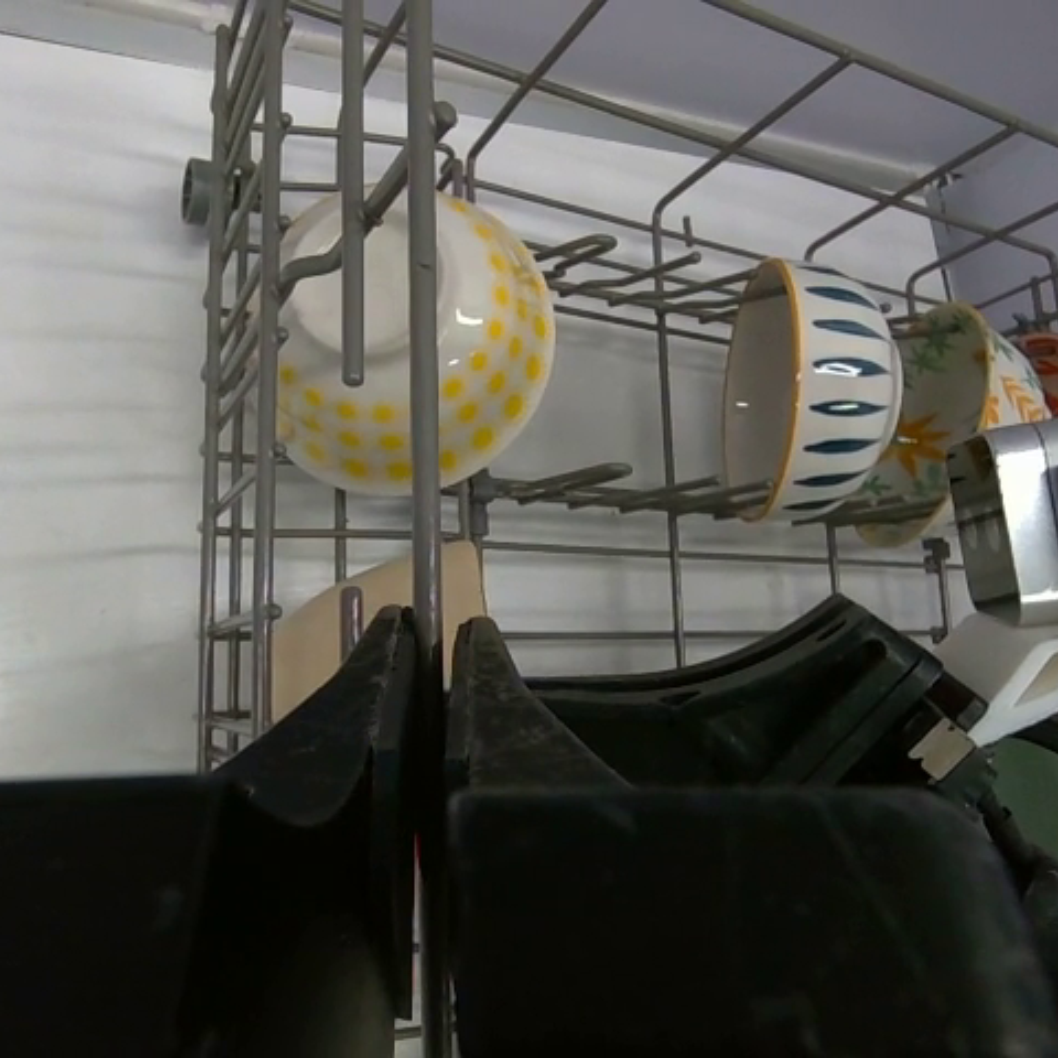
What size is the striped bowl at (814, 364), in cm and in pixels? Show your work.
Physical size ≈ 9.4 cm
Edges: (812, 265), (812, 514)
Size in pixels = 514 - 265 = 249 px
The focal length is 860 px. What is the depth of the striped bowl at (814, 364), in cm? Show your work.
Distance from the camera = focal length × physical size / size in pixels = 860 × 9.4 / 249 = 32.5 cm
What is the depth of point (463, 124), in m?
0.427
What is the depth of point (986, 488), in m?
0.184
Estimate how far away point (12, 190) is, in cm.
33.5
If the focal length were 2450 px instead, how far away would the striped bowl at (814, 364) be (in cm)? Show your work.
Distance from the camera = focal length × physical size / size in pixels = 2450 × 9.4 / 249 = 92.5 cm
